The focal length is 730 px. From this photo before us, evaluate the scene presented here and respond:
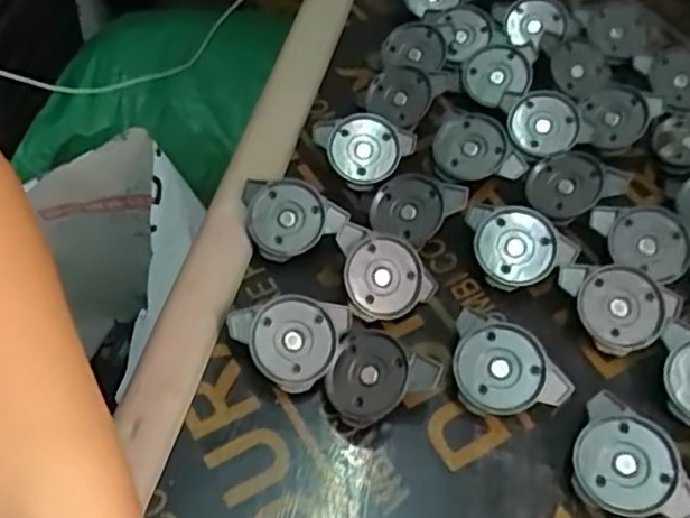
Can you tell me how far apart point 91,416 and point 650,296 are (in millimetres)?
283

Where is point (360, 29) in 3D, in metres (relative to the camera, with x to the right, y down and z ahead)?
(0.011, -0.169, 0.536)

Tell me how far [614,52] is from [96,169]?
16.62 inches

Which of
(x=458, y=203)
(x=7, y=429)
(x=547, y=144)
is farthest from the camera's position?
(x=547, y=144)

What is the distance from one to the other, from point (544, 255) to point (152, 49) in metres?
0.90

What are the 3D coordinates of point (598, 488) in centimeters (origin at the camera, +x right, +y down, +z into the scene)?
(11.1, 10.1, 34.3)

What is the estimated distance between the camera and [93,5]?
4.694 feet

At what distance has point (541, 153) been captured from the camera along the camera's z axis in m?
0.46

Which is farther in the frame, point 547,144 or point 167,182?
point 167,182

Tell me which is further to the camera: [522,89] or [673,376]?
[522,89]

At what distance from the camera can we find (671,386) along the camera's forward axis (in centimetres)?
37.4

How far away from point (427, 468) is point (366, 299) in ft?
0.28

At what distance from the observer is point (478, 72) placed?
0.49 meters

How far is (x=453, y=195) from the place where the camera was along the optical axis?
16.24 inches

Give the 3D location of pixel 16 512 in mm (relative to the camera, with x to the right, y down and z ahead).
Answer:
(-110, 84, 242)

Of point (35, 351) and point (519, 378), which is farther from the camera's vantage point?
point (519, 378)

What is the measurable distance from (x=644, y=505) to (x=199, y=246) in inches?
9.62

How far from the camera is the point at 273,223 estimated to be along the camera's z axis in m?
0.40

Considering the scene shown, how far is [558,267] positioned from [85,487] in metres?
0.27

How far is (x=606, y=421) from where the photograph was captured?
1.154 feet

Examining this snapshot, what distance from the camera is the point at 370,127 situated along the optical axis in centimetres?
44.0

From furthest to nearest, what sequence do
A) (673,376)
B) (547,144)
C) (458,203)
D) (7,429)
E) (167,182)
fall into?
(167,182) → (547,144) → (458,203) → (673,376) → (7,429)

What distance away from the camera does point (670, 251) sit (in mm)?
417
